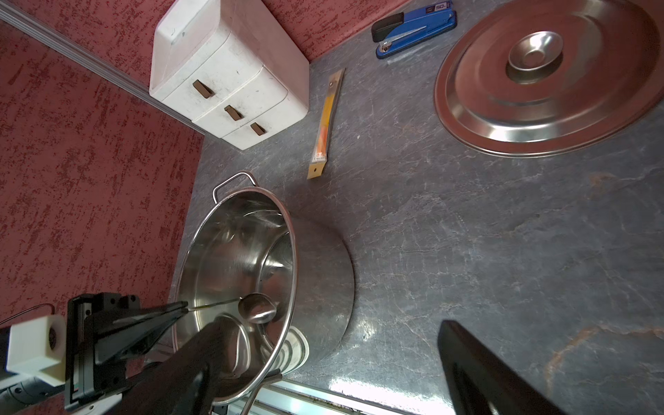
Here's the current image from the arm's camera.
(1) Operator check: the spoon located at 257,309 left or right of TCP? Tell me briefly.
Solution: Left, I think.
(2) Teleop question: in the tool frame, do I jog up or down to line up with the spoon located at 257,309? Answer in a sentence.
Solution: Move the gripper down.
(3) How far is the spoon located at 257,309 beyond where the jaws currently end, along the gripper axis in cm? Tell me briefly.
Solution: 24.2 centimetres.
